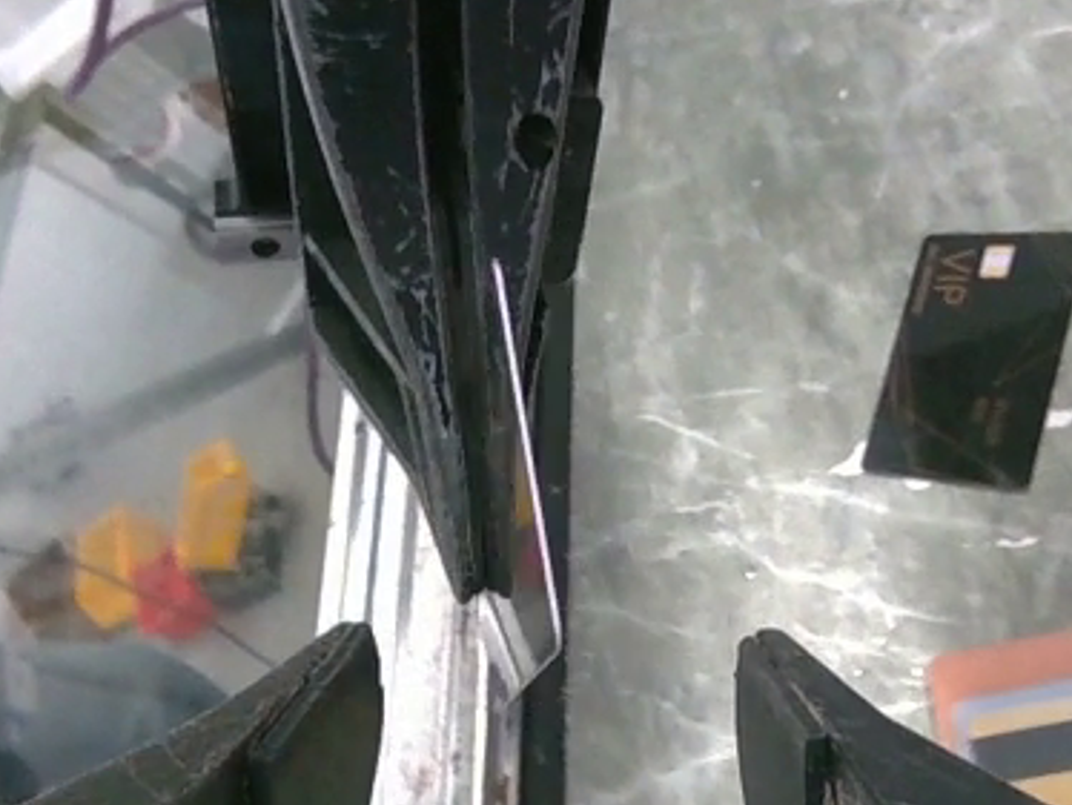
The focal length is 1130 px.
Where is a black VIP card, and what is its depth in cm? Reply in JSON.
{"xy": [984, 330], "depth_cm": 35.1}
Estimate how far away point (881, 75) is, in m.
0.407
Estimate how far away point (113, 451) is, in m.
0.618
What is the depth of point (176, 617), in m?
0.532
